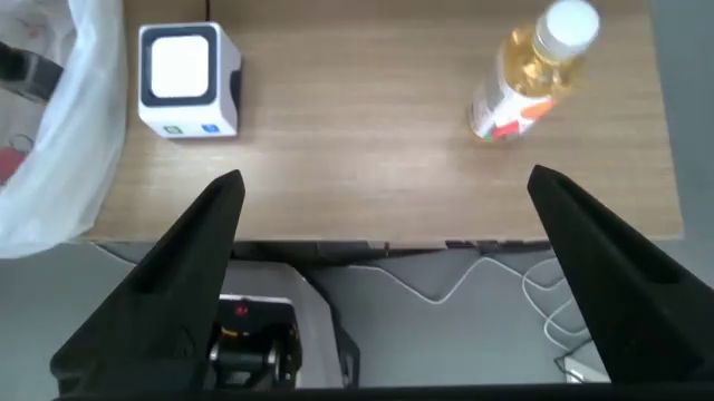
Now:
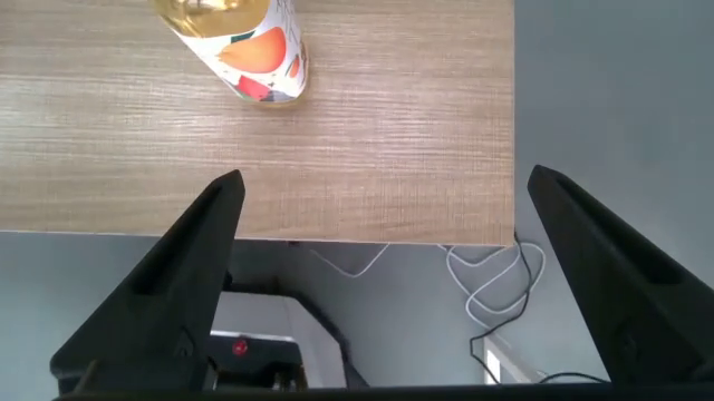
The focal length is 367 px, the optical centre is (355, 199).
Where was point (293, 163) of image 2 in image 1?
[515, 184]
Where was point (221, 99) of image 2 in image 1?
[455, 140]
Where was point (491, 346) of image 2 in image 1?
[576, 366]
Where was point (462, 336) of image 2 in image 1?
[545, 356]
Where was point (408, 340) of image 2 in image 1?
[492, 363]
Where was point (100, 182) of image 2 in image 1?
[369, 203]
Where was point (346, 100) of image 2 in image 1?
[548, 138]
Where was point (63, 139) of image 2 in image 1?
[337, 173]
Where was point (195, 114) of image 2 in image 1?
[437, 151]
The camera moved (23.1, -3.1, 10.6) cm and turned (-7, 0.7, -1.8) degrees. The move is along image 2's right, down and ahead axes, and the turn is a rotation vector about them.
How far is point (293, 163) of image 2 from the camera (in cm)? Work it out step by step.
Same point in image 1: (515, 184)
Lens distortion: small
Corrected for the turn = (515, 184) rotated by (7, -0.7, 1.8) degrees = (513, 144)
Shift in x = 513 - 293 = 220 px
Pixels from centre = 513 - 355 = 158 px
Depth = (focal length * move right - pixels from centre * move ahead) / shift = (367 * 23.1 - 158 * 10.6) / 220 = (8477.7 - 1674.8) / 220 = 6802.9 / 220 = 30.9 cm
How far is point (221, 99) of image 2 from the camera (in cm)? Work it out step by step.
Same point in image 1: (455, 140)
Lens distortion: small
Corrected for the turn = (455, 140) rotated by (7, -0.7, 1.8) degrees = (455, 96)
Shift in x = 455 - 221 = 234 px
Pixels from centre = 455 - 355 = 100 px
Depth = (focal length * move right - pixels from centre * move ahead) / shift = (367 * 23.1 - 100 * 10.6) / 234 = (8477.7 - 1060) / 234 = 7417.7 / 234 = 31.7 cm
